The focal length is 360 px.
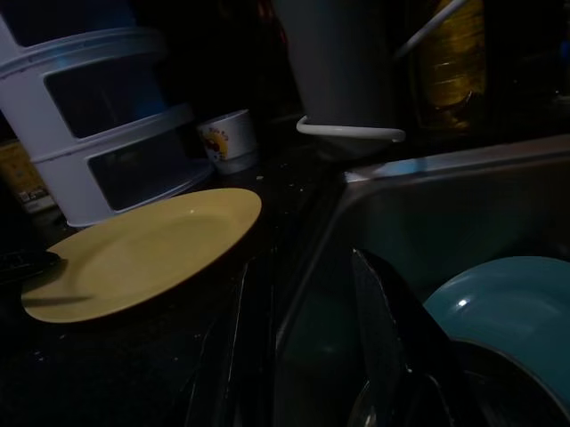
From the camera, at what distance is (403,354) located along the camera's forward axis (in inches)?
2.61

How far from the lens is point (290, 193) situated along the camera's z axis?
0.40 metres

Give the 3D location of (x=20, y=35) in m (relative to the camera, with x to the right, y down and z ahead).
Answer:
(-0.290, -0.190, 0.402)

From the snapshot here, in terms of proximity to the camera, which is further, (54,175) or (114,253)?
(54,175)

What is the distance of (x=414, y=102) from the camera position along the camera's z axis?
0.47 metres

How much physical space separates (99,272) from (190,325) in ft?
0.49

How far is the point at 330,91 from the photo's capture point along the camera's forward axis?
0.42 metres

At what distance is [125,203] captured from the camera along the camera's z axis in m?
0.49

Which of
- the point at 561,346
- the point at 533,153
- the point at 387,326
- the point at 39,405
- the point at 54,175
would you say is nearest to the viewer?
the point at 387,326

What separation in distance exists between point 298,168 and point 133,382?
33.8cm

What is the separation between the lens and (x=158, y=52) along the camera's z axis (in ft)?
1.64

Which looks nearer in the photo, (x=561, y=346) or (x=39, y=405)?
(x=39, y=405)

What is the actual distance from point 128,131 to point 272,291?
17.20 inches

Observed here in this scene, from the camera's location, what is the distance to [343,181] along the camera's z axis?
0.45 m

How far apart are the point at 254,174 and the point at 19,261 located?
0.29 metres

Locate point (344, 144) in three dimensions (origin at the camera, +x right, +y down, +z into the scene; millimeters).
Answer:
(75, -74, 429)

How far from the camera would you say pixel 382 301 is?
0.08m
